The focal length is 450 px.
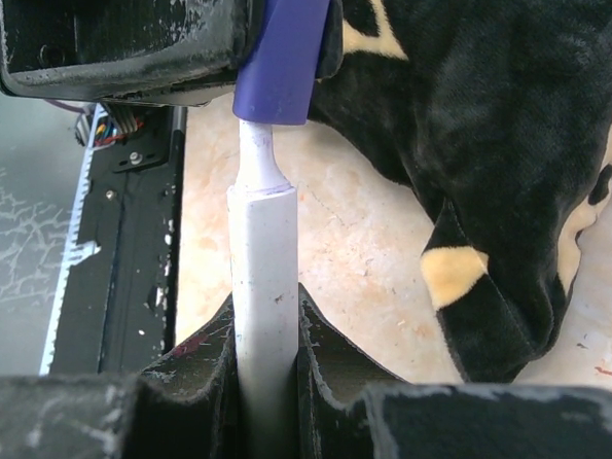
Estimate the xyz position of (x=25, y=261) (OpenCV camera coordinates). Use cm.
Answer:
(-30.6, 3.5, 46.6)

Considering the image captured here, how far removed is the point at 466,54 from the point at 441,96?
2.8 centimetres

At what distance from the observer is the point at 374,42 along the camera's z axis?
0.30 meters

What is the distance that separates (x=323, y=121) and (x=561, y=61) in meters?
0.21

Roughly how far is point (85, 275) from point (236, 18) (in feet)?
1.43

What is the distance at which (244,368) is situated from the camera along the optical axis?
88 mm

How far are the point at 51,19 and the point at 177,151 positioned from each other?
0.40 meters

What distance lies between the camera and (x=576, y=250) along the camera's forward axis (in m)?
0.31

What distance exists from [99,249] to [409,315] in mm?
314

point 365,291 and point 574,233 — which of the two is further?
point 365,291

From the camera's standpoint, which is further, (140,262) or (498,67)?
(140,262)

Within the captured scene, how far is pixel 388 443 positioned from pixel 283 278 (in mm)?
50

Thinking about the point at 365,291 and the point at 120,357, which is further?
the point at 120,357

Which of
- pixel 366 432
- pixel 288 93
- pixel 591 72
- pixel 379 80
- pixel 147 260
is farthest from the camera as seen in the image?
pixel 147 260

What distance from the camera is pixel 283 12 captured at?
65 millimetres

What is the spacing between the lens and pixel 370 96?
0.33 metres

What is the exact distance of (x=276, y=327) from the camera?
8.5 cm

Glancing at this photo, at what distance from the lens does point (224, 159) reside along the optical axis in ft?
1.55

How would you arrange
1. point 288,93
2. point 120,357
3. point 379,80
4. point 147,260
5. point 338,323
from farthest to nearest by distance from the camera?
point 147,260 > point 120,357 > point 338,323 > point 379,80 > point 288,93

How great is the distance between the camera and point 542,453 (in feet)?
0.10

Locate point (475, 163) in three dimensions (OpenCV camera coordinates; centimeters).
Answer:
(9.8, -3.8, 26.2)

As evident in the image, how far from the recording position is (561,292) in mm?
289

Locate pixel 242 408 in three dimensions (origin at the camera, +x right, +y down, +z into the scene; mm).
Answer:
(-13, 37, 92)
